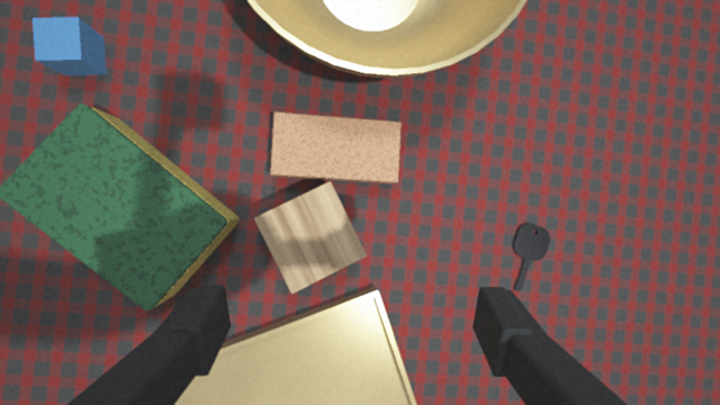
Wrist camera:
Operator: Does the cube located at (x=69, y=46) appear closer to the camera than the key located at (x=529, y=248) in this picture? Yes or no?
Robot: Yes
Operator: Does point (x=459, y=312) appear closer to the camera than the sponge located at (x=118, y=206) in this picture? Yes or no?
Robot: No
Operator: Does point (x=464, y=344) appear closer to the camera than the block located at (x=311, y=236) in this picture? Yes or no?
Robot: No
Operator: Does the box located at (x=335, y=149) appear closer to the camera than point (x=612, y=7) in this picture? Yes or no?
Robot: Yes
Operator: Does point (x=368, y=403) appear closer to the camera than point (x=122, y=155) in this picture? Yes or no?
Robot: No
